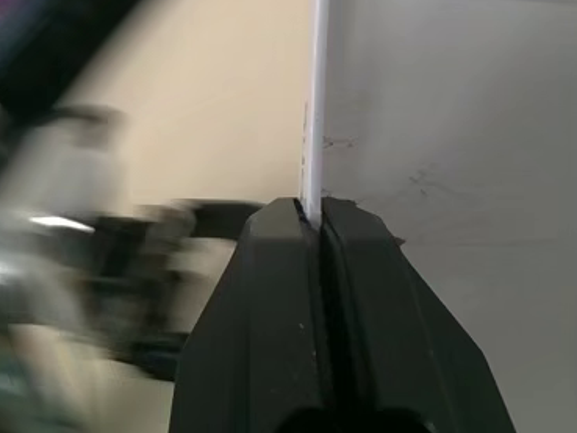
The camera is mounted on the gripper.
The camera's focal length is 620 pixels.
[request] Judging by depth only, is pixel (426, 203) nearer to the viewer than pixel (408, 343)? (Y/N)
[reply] N
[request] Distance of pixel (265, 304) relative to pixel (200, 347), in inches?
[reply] 0.3
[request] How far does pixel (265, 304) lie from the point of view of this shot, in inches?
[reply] 2.7
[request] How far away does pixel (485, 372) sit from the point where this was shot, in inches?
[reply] 2.7
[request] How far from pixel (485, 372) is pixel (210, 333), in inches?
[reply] 1.2
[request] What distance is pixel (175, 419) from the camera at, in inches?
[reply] 2.5
